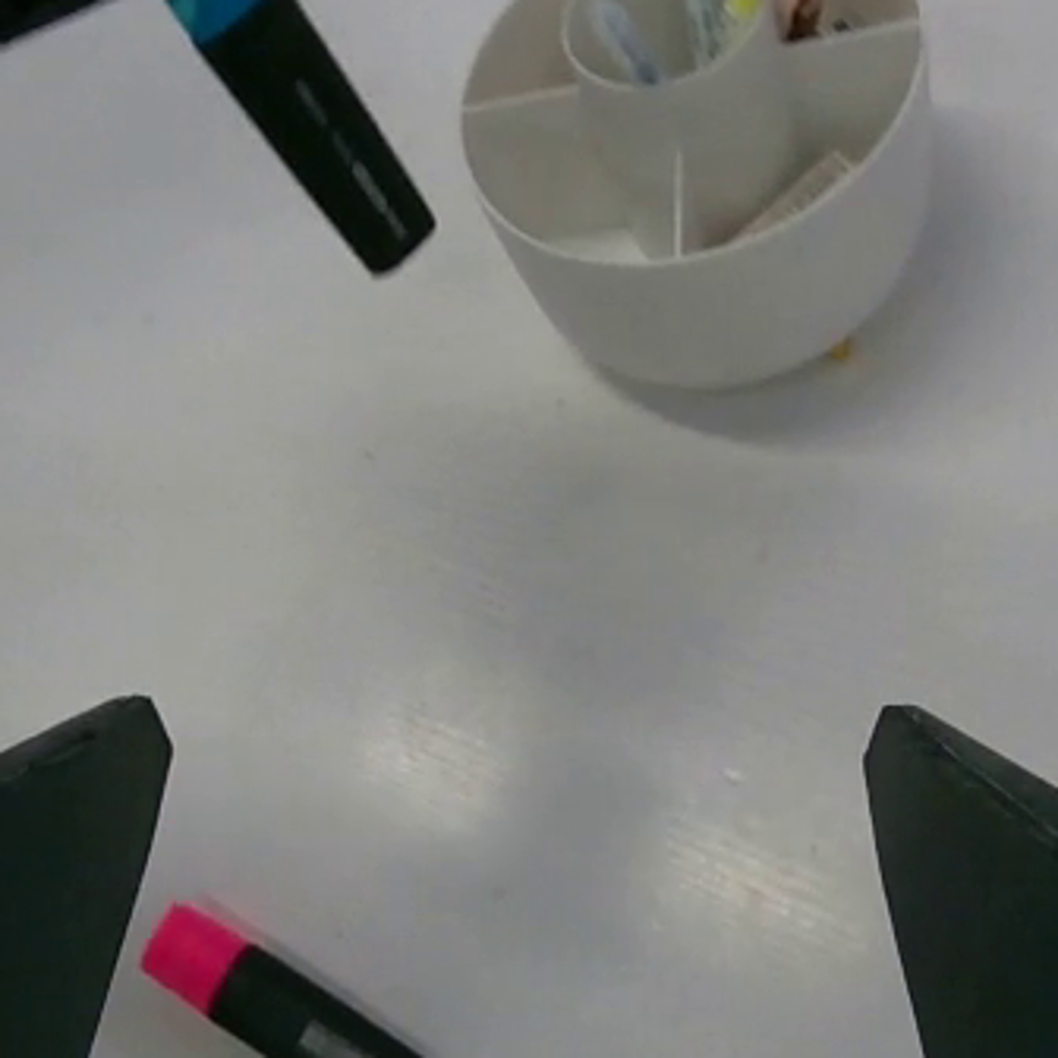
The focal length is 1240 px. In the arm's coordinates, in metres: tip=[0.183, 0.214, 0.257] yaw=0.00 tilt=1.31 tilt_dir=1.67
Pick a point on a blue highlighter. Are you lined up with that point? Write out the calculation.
Blue highlighter: pixel (231, 1)
Where the gripper would land if it went straight down: (818, 971)
Gap right in the image ≈ -0.087 m
Gap up in the image ≈ 0.193 m
Image right, in the arm's axes = (cos(yaw), sin(yaw)) = (cos(0.00), sin(0.00)) = (1.000, 0.000)
Image up, in the arm's axes = (-sin(yaw), cos(yaw)) = (0.000, 1.000)
Move = gap right × image right + gap up × image up = -0.087 × (1.000, 0.000) + 0.193 × (0.000, 1.000) = (-0.087, 0.193) m
Goal = tip + move = (0.183, 0.214) + (-0.087, 0.193) = (0.096, 0.407) m
Length of the move = √((-0.087)² + 0.193²) = 0.212 m
Lined up (within 0.02 m)? 0.212 ≥ 0.02, so no
